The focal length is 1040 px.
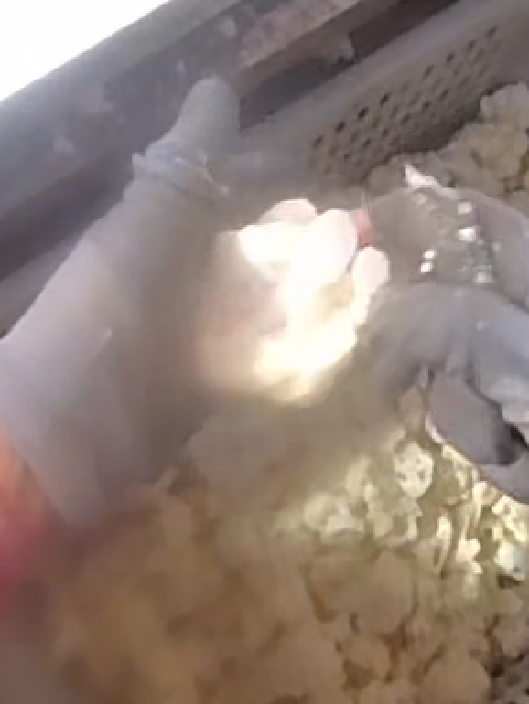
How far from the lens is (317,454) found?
645 mm

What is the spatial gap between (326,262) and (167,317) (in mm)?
58

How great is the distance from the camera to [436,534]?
2.172ft

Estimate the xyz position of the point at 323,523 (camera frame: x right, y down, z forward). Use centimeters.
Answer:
(3.5, 10.3, 64.5)

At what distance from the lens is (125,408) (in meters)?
0.312

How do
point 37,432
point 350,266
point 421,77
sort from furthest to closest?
1. point 421,77
2. point 350,266
3. point 37,432

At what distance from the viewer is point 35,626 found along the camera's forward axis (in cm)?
63.2

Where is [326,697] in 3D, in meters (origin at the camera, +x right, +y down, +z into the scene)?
(0.036, 0.203, 0.642)

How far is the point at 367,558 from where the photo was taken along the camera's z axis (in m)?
0.648

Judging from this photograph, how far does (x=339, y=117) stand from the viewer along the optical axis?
0.586 m

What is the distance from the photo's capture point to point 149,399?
322 millimetres

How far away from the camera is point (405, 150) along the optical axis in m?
0.731

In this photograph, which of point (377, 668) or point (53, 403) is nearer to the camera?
point (53, 403)

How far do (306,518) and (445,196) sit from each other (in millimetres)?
359

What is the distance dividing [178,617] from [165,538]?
0.047 metres

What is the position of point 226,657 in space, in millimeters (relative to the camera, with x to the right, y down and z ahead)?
(-24, 182, 647)

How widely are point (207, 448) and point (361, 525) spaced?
0.104m

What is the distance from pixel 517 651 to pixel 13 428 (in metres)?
0.475

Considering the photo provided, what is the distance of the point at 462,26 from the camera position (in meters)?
0.587

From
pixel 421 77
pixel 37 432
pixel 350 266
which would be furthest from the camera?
pixel 421 77
